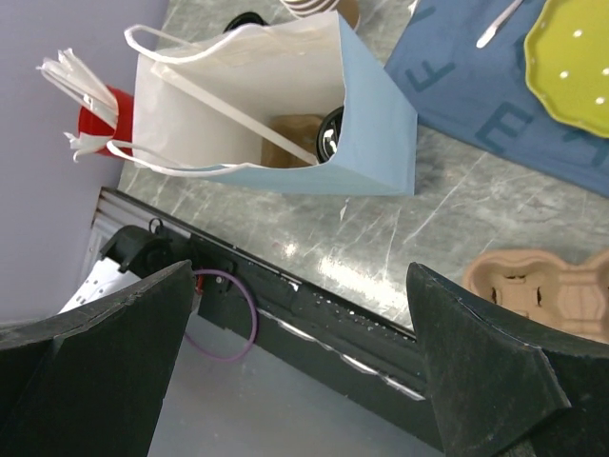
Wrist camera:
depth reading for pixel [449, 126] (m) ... 0.480
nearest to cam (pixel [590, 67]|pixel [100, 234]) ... pixel [590, 67]
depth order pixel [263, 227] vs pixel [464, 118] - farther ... pixel [263, 227]
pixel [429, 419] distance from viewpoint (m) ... 0.473
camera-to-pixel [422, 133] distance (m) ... 0.499
